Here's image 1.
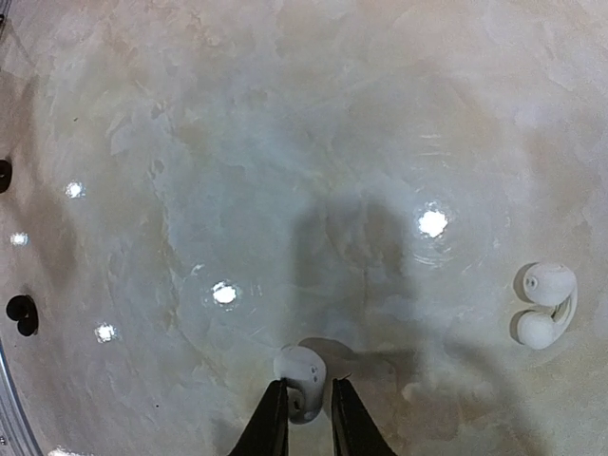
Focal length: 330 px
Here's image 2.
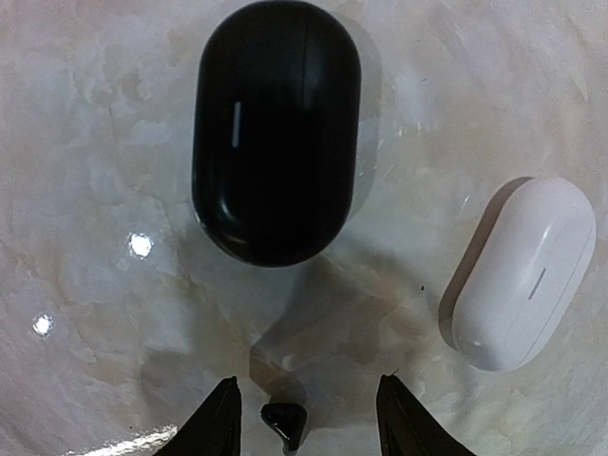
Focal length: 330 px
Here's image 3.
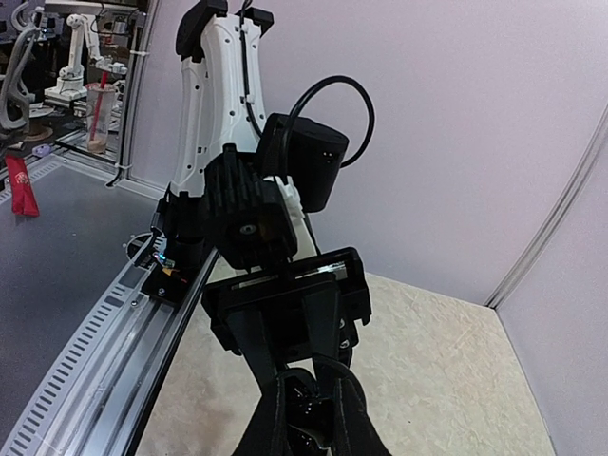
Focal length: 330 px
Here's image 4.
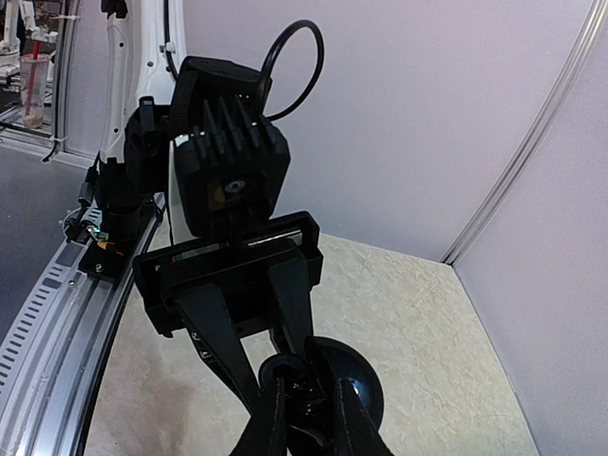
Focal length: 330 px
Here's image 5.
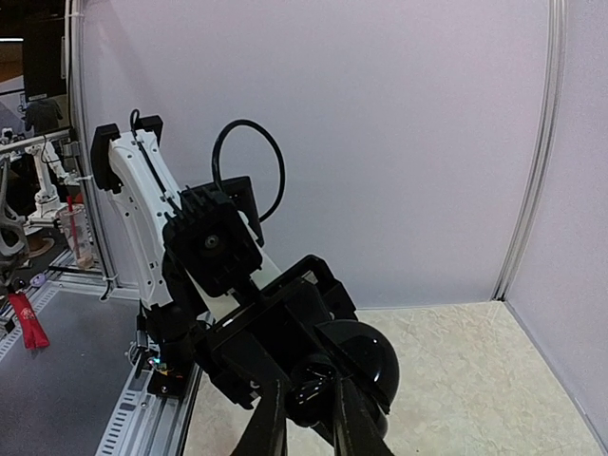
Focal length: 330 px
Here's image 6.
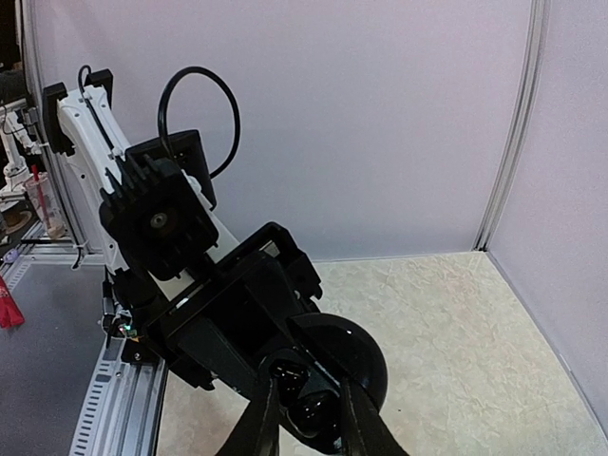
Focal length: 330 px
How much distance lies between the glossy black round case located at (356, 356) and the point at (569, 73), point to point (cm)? Approximately 68.2 centimeters
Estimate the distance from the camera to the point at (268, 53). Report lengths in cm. Approximately 50.6 centimeters
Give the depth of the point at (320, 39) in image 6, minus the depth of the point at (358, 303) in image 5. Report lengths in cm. -27.4 centimeters
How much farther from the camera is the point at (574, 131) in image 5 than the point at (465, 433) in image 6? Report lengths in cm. 12.5 centimeters
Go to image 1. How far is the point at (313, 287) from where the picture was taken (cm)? Approximately 10.8 centimeters
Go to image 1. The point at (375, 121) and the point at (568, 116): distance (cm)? Approximately 7.4 centimeters
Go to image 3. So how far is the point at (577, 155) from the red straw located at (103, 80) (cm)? Approximately 118.2 centimeters
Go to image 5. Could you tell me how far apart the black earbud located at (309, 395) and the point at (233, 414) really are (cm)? Approximately 46.2 centimeters
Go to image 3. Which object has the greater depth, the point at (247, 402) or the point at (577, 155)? The point at (577, 155)
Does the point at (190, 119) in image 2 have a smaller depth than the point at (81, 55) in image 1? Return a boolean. True
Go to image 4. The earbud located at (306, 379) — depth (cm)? Approximately 10.7 centimeters
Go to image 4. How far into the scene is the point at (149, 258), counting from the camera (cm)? Approximately 14.6 centimeters
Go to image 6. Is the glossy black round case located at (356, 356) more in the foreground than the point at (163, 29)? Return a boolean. True
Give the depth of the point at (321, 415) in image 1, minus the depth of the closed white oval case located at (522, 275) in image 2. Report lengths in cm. 2.5 centimeters
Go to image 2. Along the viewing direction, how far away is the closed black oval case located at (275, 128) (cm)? Approximately 6.6 centimeters
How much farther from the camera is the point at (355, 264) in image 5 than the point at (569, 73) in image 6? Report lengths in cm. 29.4 centimeters
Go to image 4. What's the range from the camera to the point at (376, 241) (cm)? Approximately 80.2 centimeters
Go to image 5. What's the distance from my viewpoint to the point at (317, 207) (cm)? Approximately 66.4 centimeters
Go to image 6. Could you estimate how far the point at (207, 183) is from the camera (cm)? Approximately 22.7 centimeters
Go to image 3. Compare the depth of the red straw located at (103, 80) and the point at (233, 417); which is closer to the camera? The point at (233, 417)
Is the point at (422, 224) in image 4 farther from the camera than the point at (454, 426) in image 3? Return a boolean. True
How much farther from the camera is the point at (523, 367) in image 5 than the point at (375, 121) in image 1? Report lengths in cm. 41.6 centimeters
